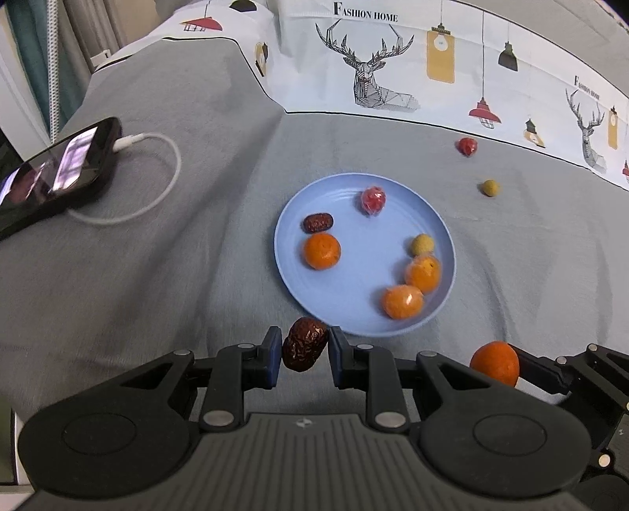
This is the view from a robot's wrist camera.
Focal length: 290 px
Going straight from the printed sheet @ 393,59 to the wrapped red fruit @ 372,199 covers 35 centimeters.
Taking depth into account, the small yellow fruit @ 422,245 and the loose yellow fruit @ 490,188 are 19 centimeters apart.
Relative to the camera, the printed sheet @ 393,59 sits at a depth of 45 centimeters.
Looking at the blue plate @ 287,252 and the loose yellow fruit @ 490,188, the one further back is the loose yellow fruit.
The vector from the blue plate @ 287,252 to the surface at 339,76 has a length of 38 centimeters.
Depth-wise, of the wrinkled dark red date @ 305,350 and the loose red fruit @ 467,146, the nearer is the wrinkled dark red date.
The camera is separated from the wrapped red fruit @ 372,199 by 32 centimeters.
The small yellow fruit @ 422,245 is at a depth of 31 centimeters.
